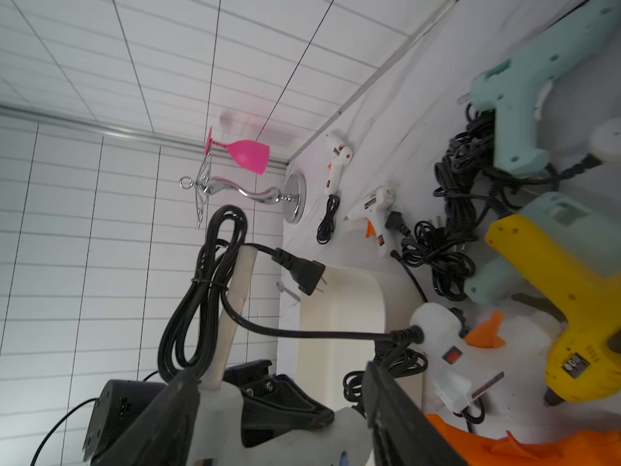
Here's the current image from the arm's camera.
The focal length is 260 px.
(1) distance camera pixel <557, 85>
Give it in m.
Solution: 0.267 m
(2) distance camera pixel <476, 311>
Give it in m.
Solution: 0.315 m
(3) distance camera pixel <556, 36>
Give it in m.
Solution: 0.242 m
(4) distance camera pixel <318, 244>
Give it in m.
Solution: 0.683 m
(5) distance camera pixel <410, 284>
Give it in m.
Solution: 0.394 m
